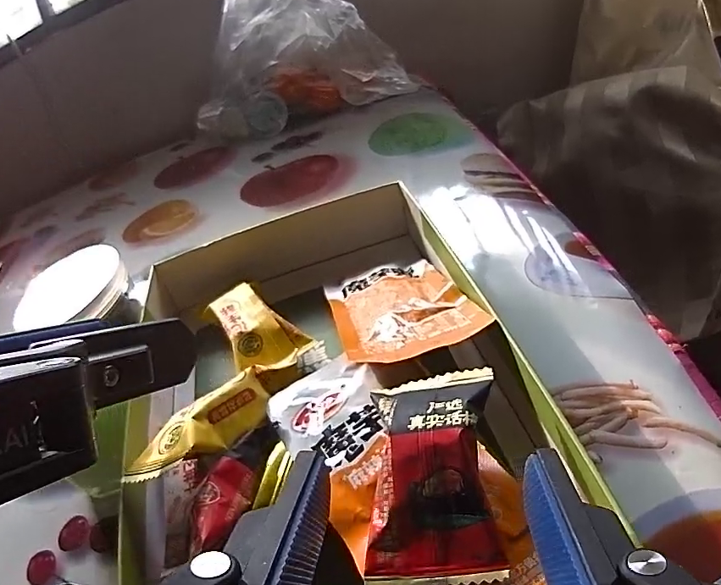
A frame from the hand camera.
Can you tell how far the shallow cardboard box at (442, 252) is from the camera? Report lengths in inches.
9.0 in
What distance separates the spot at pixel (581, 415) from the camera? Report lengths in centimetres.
17.7 cm
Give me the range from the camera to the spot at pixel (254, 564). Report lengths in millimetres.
78 mm
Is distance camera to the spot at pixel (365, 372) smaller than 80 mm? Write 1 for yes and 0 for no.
0
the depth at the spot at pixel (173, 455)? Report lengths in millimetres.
154 mm
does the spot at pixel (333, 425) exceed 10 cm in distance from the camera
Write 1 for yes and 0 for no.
1
